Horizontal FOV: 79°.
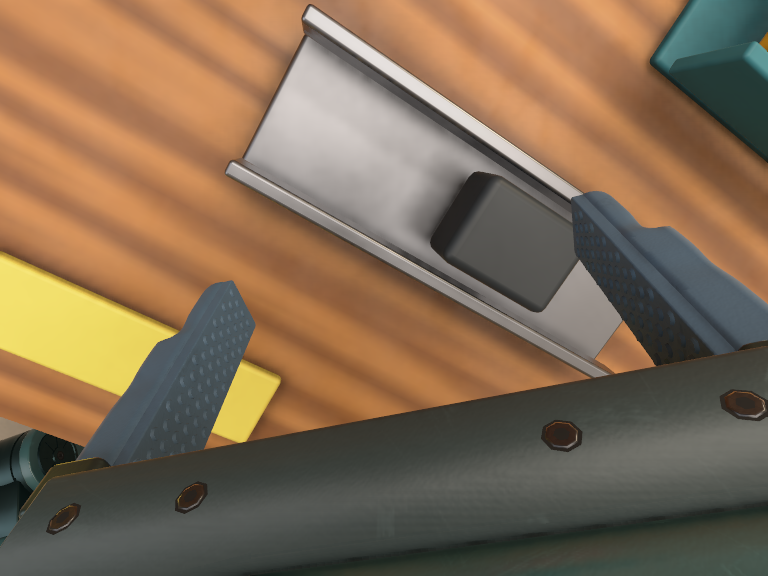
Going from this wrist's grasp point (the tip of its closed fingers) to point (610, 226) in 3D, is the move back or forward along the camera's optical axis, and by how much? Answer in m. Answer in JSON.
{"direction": "back", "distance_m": 0.034}

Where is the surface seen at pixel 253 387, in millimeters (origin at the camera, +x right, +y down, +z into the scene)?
(-76, 58, 270)

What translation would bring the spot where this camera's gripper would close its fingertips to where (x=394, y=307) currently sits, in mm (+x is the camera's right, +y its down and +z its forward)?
(1, 19, 122)

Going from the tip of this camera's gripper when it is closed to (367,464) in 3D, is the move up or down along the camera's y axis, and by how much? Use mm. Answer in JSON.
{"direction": "down", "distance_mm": 30}

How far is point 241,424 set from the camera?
0.276 metres

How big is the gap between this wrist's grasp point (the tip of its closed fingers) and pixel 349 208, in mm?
98

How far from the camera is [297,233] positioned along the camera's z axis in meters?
0.254

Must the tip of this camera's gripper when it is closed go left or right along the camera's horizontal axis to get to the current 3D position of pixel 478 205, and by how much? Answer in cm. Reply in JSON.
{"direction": "right", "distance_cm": 3.6}

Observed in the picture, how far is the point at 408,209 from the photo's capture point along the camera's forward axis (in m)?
0.246

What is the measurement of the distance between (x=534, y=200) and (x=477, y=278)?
43 mm

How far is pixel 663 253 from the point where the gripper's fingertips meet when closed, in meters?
0.076

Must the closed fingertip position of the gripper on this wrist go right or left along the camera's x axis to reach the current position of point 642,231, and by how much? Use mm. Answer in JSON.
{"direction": "right", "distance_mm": 57}

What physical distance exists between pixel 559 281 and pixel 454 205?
2.42 inches

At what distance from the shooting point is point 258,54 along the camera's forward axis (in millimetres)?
225

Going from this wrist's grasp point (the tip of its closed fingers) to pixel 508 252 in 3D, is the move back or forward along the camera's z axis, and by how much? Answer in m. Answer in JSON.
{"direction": "forward", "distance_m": 0.057}

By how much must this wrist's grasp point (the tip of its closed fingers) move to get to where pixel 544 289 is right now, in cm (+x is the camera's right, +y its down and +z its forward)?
(7.0, 0.8, 6.5)

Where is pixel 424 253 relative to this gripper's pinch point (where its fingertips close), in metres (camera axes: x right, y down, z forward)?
(0.017, -0.012, 0.102)

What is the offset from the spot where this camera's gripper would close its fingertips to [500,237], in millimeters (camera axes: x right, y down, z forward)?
(47, -15, 54)

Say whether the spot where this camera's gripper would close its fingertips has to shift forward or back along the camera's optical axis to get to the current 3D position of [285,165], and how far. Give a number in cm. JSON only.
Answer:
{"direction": "forward", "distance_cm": 7.9}

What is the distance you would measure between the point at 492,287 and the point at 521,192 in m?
0.045
